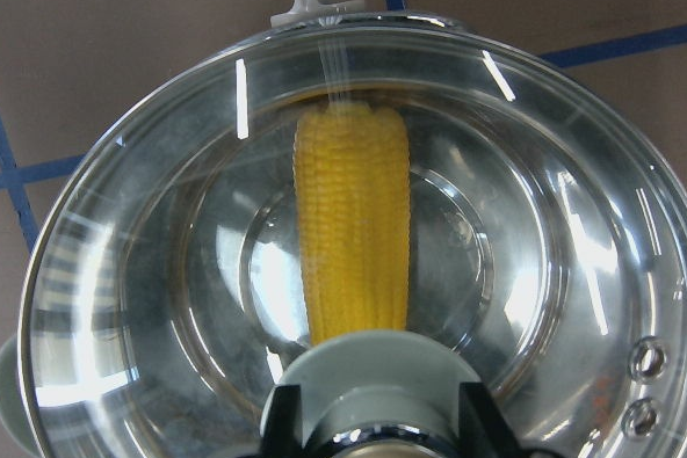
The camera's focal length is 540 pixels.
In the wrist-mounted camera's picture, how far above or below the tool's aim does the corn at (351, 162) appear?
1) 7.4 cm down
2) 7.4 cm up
2
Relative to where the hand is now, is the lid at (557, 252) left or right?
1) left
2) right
2
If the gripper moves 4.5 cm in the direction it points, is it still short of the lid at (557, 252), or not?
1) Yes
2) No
1
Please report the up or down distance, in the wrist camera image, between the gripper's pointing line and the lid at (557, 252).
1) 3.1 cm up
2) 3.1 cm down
1
